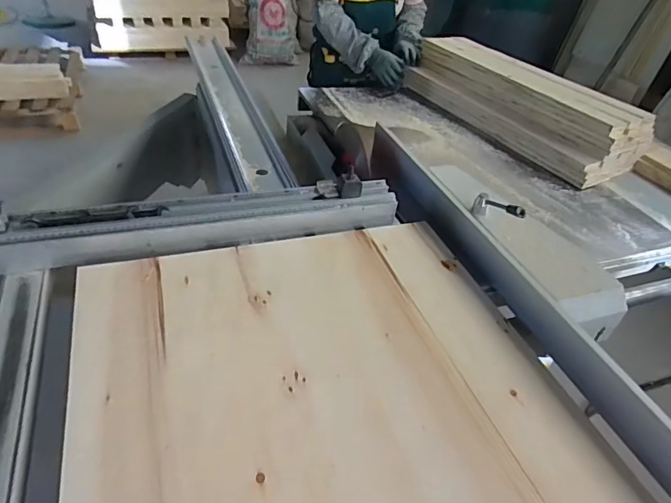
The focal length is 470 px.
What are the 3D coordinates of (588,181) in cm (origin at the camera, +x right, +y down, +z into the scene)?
(63.2, -17.5, 112.9)

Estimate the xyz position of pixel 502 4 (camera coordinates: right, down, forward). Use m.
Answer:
(0.877, -1.293, 2.399)

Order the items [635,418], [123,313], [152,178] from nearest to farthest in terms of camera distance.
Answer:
[635,418] → [123,313] → [152,178]

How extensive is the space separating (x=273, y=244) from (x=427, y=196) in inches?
14.60

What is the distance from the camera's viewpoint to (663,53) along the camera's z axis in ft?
6.538

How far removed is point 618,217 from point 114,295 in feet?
3.475

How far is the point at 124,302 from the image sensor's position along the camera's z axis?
0.735 m

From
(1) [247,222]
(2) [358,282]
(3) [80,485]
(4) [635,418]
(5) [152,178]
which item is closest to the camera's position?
(3) [80,485]

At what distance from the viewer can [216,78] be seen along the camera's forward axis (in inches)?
66.35

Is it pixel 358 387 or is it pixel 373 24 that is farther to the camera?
pixel 373 24

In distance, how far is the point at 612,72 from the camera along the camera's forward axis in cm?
218.0

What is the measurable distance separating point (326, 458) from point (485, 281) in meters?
0.473

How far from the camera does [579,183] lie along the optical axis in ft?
3.764

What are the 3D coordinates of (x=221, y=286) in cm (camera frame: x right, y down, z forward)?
(-18.5, 5.7, 78.2)

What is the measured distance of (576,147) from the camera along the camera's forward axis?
1.178 m

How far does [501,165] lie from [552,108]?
0.688 feet

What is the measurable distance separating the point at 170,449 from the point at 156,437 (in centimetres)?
2.5

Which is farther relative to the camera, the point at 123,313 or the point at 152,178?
the point at 152,178

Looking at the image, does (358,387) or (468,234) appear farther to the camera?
(468,234)

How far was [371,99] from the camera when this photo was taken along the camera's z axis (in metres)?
1.493

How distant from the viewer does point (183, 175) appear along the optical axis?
2.041 meters

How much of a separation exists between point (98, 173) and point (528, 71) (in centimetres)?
138.8

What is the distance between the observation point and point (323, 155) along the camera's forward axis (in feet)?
4.275
